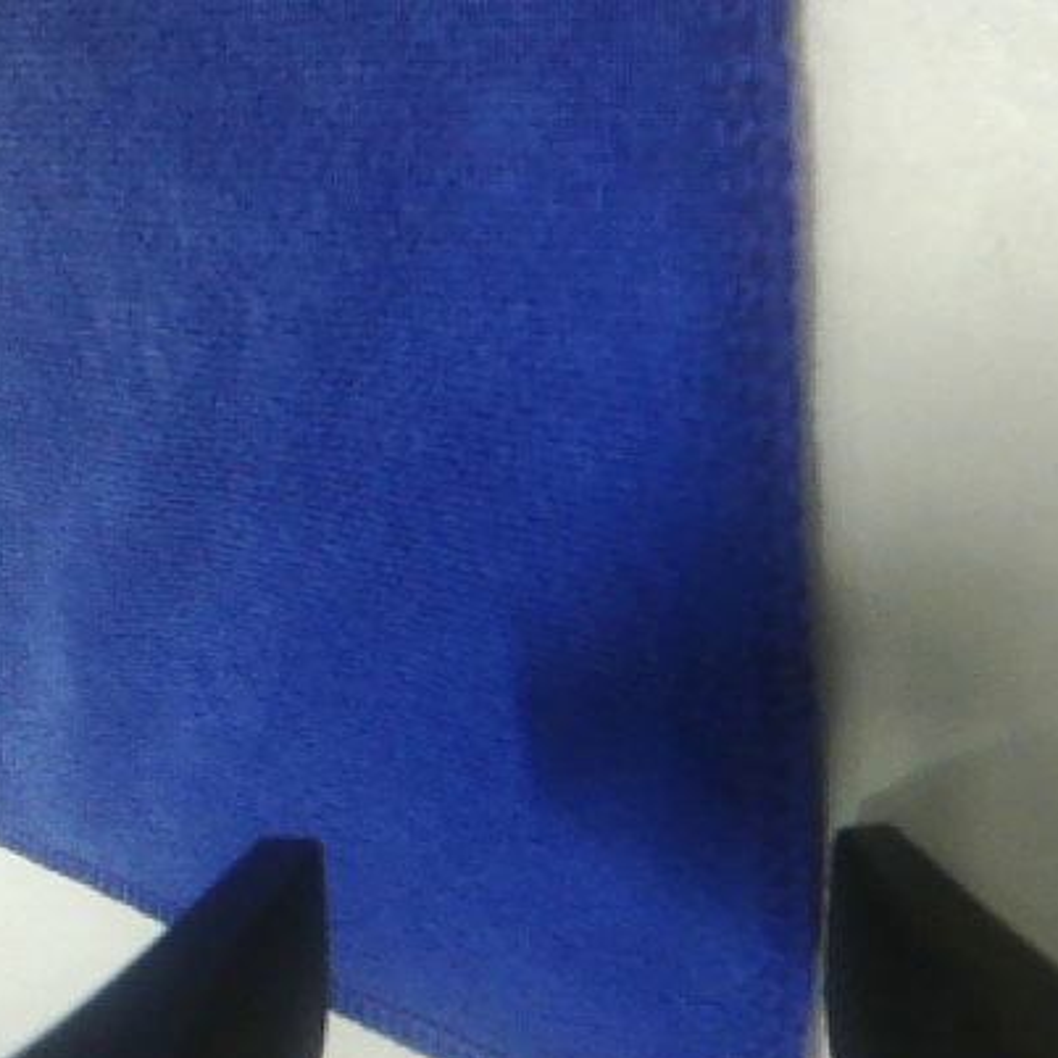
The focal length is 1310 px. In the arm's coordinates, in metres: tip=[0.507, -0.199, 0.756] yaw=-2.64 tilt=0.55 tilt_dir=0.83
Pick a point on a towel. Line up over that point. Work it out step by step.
Towel: at (256, 396)
Going straight down, the gripper lands at: (623, 866)
Offset right in the image ≈ -0.040 m
Offset up in the image ≈ 0.040 m
Image right, in the arm's axes = (cos(yaw), sin(yaw)) = (cos(-2.64), sin(-2.64)) = (-0.877, -0.481)
Image up, in the arm's axes = (-sin(yaw), cos(yaw)) = (0.481, -0.877)
Move = offset right · image right + offset up · image up = -0.040 · (-0.877, -0.481) + 0.040 · (0.481, -0.877) = (0.054, -0.016) m
Target = tip + move = (0.507, -0.199) + (0.054, -0.016) = (0.561, -0.215) m
Length of the move = √(0.054² + (-0.016)²) = 0.056 m
Lined up before the move (within 0.02 m)? 0.056 ≥ 0.02, so no
